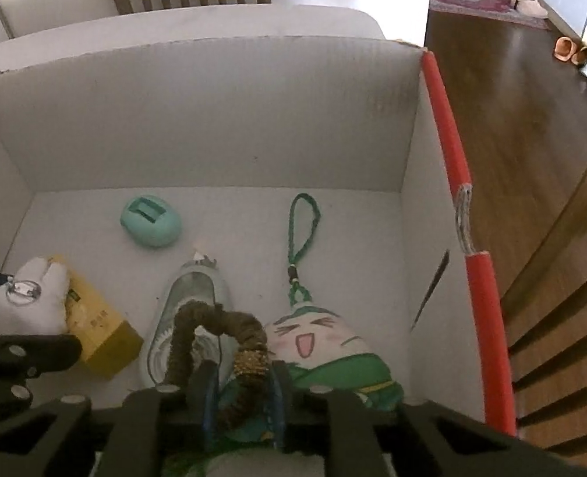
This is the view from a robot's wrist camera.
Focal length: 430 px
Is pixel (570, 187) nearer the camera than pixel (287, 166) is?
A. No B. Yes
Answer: A.
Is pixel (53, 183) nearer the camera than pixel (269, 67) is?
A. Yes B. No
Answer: B.
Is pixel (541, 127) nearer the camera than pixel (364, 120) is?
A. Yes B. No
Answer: B.
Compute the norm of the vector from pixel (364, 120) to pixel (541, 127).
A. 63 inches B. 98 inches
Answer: A.
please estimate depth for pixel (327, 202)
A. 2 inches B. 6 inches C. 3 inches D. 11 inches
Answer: D.
